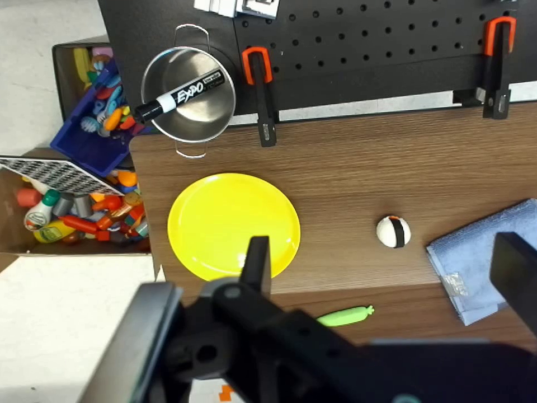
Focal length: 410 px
The white ball: how wide? A rough figure will do. Don't use digits.
Answer:
five centimetres
what is distance of the yellow plate to the camera
A rough figure will do. Don't use digits.
Answer:
fifty-eight centimetres
